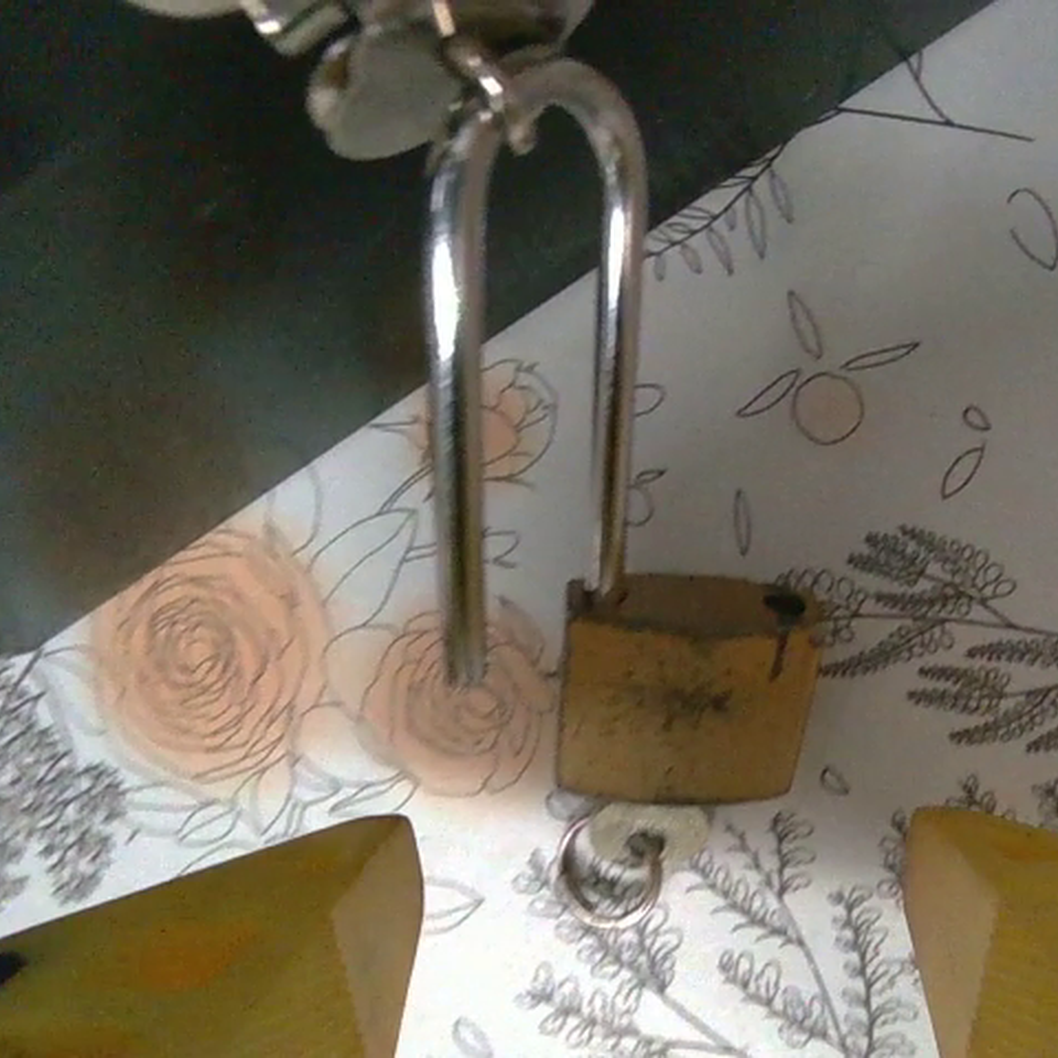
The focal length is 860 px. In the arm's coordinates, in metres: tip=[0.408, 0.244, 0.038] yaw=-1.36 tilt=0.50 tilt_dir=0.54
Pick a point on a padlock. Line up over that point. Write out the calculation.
Padlock: at (679, 691)
Spot straight below the gripper: (676, 828)
Offset right in the picture ≈ 0.002 m
Offset up in the picture ≈ 0.018 m
Picture right, in the arm's axes = (cos(yaw), sin(yaw)) = (cos(-1.36), sin(-1.36)) = (0.209, -0.978)
Picture up, in the arm's axes = (-sin(yaw), cos(yaw)) = (0.978, 0.209)
Move = offset right * picture right + offset up * picture up = 0.002 * (0.209, -0.978) + 0.018 * (0.978, 0.209) = (0.018, 0.002) m
Target = tip + move = (0.408, 0.244) + (0.018, 0.002) = (0.426, 0.246) m
Length of the move = sqrt(0.018^2 + 0.002^2) = 0.018 m
Already lined up (within 0.02 m)? 0.018 < 0.02, so yes
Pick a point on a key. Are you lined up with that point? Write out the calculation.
Key: at (607, 847)
Spot straight below the gripper: (676, 828)
Offset right in the picture ≈ -0.012 m
Offset up in the picture ≈ -0.007 m
Picture right, in the arm's axes = (cos(yaw), sin(yaw)) = (cos(-1.36), sin(-1.36)) = (0.209, -0.978)
Picture up, in the arm's axes = (-sin(yaw), cos(yaw)) = (0.978, 0.209)
Move = offset right * picture right + offset up * picture up = -0.012 * (0.209, -0.978) + (-0.007) * (0.978, 0.209) = (-0.009, 0.010) m
Target = tip + move = (0.408, 0.244) + (-0.009, 0.010) = (0.399, 0.254) m
Length of the move = sqrt((-0.009)^2 + 0.010^2) = 0.013 m
Lined up (within 0.02 m)? 0.013 < 0.02, so yes
